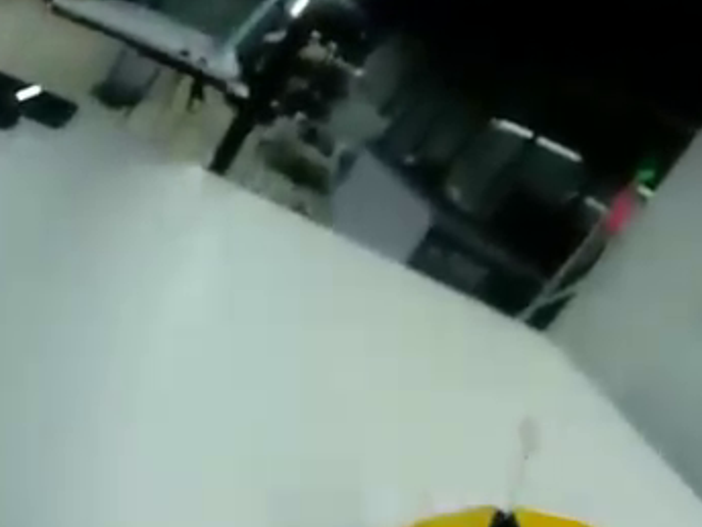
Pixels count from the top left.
Input: When you look at this picture and think about how far things are from the camera, which would you say is nearer, the spot at 276,360 or the spot at 147,391?
Output: The spot at 147,391 is the nearer one.
Input: When you look at this picture and think about how far things are from the camera, which would you say is nearer, the spot at 562,493 or the spot at 390,515?
Output: The spot at 390,515 is the nearer one.
Input: When you look at this picture and think about how far things are from the camera, which would you say is nearer, the spot at 288,229 or the spot at 586,444?
Output: The spot at 586,444 is the nearer one.
Input: What depth does the camera see the spot at 625,460 at, in inches?
Output: I'd say 18.7 inches.
Input: What's the distance between the spot at 288,229 and the spot at 586,444, in inches?
Output: About 20.0 inches apart.
Input: Find the real distance, not the image one, between the spot at 147,391 and the spot at 390,515. Use inches.
Output: Best guess: 6.6 inches.
